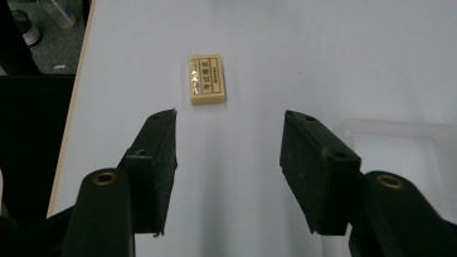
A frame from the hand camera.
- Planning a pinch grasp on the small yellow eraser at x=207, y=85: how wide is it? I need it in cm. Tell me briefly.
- 2.2 centimetres, roughly.
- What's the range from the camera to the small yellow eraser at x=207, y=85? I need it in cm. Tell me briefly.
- It's roughly 18.3 centimetres from the lens.
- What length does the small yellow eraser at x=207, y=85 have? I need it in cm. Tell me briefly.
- About 3.4 centimetres, I think.
